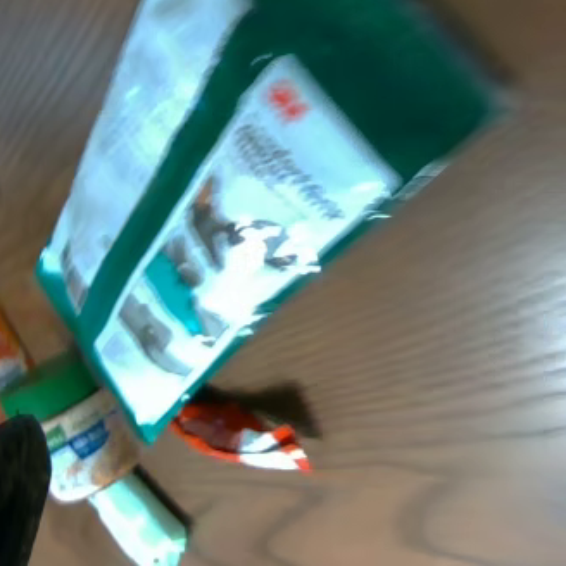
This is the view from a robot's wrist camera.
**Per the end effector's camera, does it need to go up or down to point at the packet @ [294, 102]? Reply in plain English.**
Up from the camera's view.

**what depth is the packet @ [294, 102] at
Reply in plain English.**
Estimated at 19.7 cm.

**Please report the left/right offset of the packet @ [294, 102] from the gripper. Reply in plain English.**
Probably 0.9 cm to the left.

